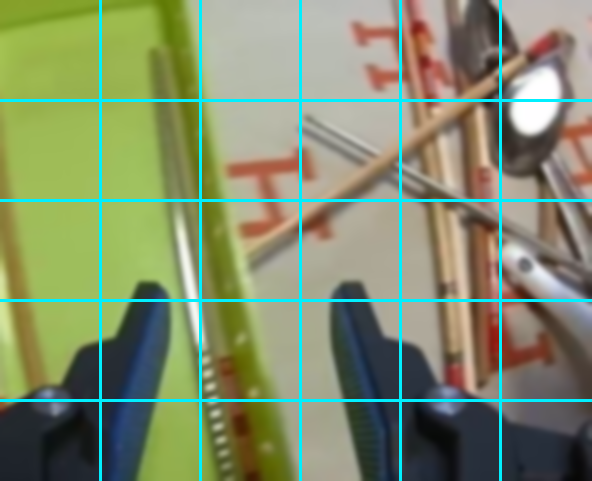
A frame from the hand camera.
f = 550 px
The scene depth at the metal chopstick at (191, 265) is 220 millimeters.
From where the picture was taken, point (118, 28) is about 254 millimeters away.
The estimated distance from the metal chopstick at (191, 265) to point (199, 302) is 16 millimeters.
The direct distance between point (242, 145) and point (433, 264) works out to 102 millimeters.
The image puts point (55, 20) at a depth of 250 millimeters.
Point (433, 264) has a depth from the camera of 242 millimeters.
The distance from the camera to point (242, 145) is 247 millimeters.
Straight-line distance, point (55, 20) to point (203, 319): 173 millimeters.
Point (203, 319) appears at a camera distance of 214 millimeters.
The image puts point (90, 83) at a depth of 242 millimeters.
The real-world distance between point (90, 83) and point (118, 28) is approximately 36 millimeters.
